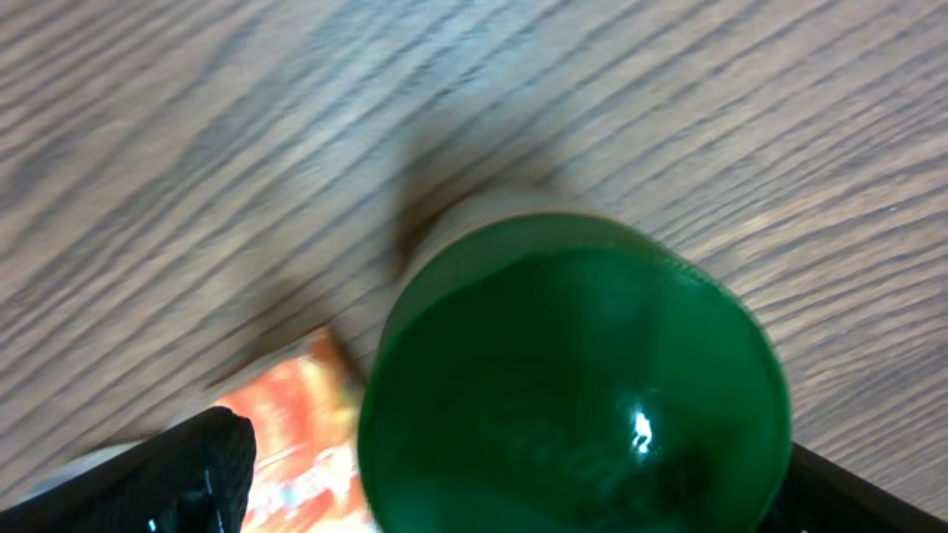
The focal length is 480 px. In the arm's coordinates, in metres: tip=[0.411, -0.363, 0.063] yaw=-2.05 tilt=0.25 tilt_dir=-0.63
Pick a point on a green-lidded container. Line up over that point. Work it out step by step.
Green-lidded container: pixel (578, 406)
Going straight down, the gripper lands at: (465, 331)
Error right in the image ≈ 0.012 m
Error up in the image ≈ 0.022 m, after correcting for the viewing angle (in raw pixels, the point is below the landing spot)
Image right, in the arm's axes = (cos(yaw), sin(yaw)) = (cos(-2.05), sin(-2.05)) = (-0.461, -0.887)
Image up, in the arm's axes = (-sin(yaw), cos(yaw)) = (0.887, -0.461)
Move = error right * image right + error up * image up = 0.012 * (-0.461, -0.887) + 0.022 * (0.887, -0.461) = (0.014, -0.021) m
New position = tip + move = (0.411, -0.363) + (0.014, -0.021) = (0.425, -0.384) m
Distance to move = sqrt(0.014^2 + (-0.021)^2) = 0.025 m
Lined up to begin with (within 0.02 m)? 0.025 >= 0.02, so no
